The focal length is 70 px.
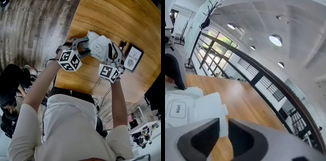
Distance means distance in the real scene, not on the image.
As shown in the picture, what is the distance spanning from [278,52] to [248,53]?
2947mm

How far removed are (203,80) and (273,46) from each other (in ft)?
20.07

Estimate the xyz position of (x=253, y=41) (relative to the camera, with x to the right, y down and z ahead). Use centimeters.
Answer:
(79.7, -313.8, 535.1)

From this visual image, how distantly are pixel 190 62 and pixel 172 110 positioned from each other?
216.3 centimetres

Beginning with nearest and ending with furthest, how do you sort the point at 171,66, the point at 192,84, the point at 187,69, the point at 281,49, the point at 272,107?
the point at 171,66 → the point at 192,84 → the point at 272,107 → the point at 187,69 → the point at 281,49

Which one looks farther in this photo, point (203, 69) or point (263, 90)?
point (263, 90)

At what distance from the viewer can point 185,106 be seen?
3.44 inches

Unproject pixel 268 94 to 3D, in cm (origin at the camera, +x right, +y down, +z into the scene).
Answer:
(211.1, 119.4, 620.0)

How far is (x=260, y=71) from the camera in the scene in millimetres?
752

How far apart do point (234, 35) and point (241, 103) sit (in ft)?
18.95

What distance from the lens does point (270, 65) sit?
611.3cm

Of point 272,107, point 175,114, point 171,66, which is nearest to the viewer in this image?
point 175,114

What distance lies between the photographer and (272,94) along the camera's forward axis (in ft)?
19.92

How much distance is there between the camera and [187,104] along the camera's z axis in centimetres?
9.3

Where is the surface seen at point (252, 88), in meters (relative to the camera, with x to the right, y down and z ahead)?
(0.062, 0.072, 0.603)

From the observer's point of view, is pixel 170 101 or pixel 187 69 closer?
pixel 170 101

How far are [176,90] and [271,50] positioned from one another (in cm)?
648.2

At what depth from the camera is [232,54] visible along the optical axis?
21.987ft

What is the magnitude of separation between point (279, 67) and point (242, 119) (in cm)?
638.9

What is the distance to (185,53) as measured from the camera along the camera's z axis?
1595 millimetres

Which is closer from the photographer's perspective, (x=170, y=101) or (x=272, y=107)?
(x=170, y=101)

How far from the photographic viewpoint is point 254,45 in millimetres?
5762

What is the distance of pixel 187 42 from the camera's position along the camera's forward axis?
1.61 meters
